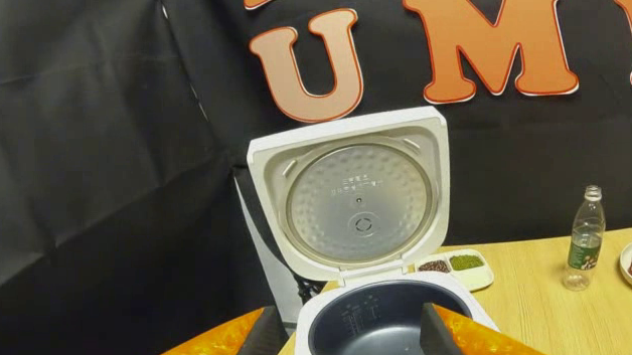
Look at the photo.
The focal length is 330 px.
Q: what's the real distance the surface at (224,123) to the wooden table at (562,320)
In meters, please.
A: 1.067 m
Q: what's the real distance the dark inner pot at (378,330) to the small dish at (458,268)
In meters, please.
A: 0.270 m
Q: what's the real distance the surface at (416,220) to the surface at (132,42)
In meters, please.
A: 0.926 m
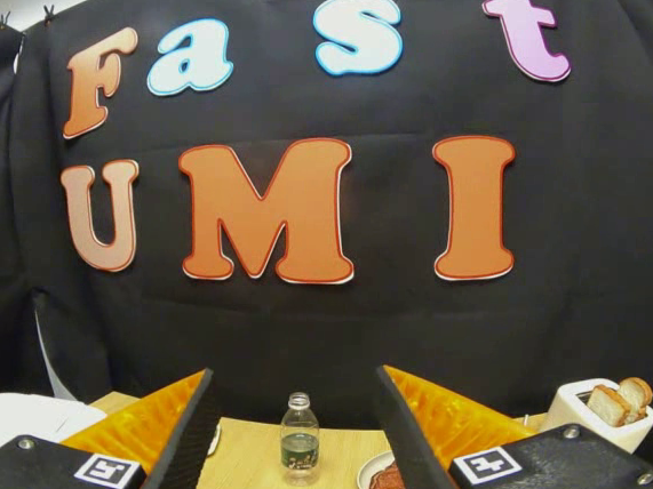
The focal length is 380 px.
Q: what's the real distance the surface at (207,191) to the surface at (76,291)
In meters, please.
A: 0.492 m
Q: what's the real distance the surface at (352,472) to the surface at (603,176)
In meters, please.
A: 0.821 m
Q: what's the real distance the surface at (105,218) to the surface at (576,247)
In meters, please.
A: 1.053 m
